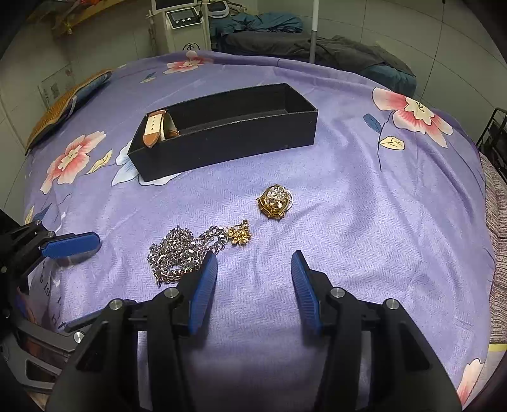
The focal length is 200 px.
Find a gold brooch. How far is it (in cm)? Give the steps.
Position in the image: (275, 202)
Edges: (263, 214), (287, 190)
Size in the image = √((287 − 263)² + (214 − 190)²) = 34 px
Physical size ≈ 2.6 cm
Depth = focal length × physical size ÷ size in the image = 200 × 2.6 ÷ 34 = 15.3 cm
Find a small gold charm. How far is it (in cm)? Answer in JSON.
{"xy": [240, 235], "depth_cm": 13.9}
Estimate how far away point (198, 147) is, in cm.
17.8
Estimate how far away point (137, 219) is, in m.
0.159
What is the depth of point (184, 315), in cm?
6.8
